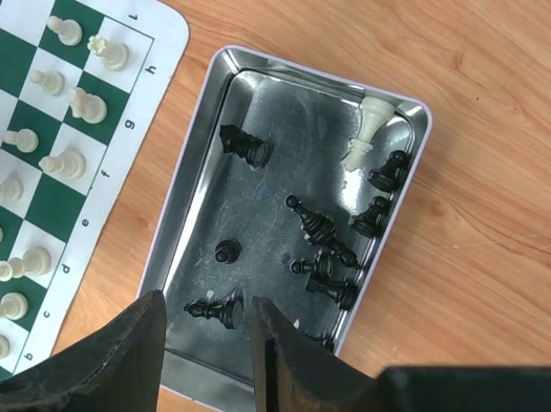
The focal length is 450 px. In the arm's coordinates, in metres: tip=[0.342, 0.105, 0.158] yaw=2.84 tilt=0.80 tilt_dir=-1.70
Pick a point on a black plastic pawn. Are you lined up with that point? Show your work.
Black plastic pawn: pixel (227, 311)
Spot straight below the gripper: (256, 257)
Error right in the image ≈ -0.018 m
Error up in the image ≈ -0.034 m
Image right, in the arm's axes = (cos(yaw), sin(yaw)) = (cos(2.84), sin(2.84)) = (-0.955, 0.297)
Image up, in the arm's axes = (-sin(yaw), cos(yaw)) = (-0.297, -0.955)
Move = error right · image right + error up · image up = -0.018 · (-0.955, 0.297) + (-0.034) · (-0.297, -0.955) = (0.027, 0.027) m
Goal = tip + move = (0.342, 0.105) + (0.027, 0.027) = (0.369, 0.132) m
Distance to move = √(0.027² + 0.027²) = 0.038 m
Lined up (within 0.02 m)? 0.038 ≥ 0.02, so no
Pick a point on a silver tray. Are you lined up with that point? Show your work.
Silver tray: pixel (292, 104)
Spot straight below the gripper: (256, 257)
Error right in the image ≈ 0.022 m
Error up in the image ≈ 0.093 m
Image right, in the arm's axes = (cos(yaw), sin(yaw)) = (cos(2.84), sin(2.84)) = (-0.955, 0.297)
Image up, in the arm's axes = (-sin(yaw), cos(yaw)) = (-0.297, -0.955)
Move = error right · image right + error up · image up = 0.022 · (-0.955, 0.297) + 0.093 · (-0.297, -0.955) = (-0.049, -0.082) m
Goal = tip + move = (0.342, 0.105) + (-0.049, -0.082) = (0.293, 0.023) m
Distance to move = √((-0.049)² + (-0.082)²) = 0.096 m
Lined up (within 0.02 m)? 0.096 ≥ 0.02, so no
